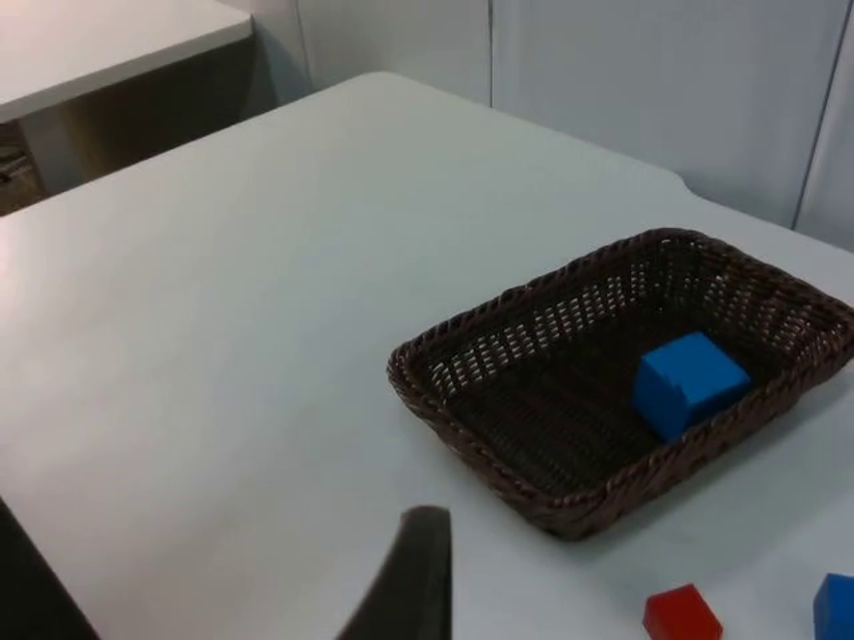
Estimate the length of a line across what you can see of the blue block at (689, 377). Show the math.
Real size ≈ 7.0 cm
Endpoints: (638, 410), (727, 354)
Size in pixels = √((727 − 638)² + (410 − 354)²) = 105 px
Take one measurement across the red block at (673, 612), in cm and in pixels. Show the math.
Real size ≈ 3.5 cm
Endpoints: (645, 612), (711, 612)
Size in pixels = 711 − 645 = 66 px
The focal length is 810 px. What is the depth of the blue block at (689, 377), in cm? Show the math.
Depth = focal length × real size ÷ size in pixels = 810 × 7.0 ÷ 105 = 54.0 cm
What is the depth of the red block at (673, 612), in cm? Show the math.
Depth = focal length × real size ÷ size in pixels = 810 × 3.5 ÷ 66 = 43.0 cm
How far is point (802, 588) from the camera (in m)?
0.480
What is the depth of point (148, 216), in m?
0.860
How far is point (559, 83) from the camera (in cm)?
92.1
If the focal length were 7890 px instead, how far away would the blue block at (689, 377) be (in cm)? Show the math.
Depth = focal length × real size ÷ size in pixels = 7890 × 7.0 ÷ 105 = 526.0 cm
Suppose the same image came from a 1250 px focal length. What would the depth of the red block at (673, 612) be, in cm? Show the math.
Depth = focal length × real size ÷ size in pixels = 1250 × 3.5 ÷ 66 = 66.3 cm
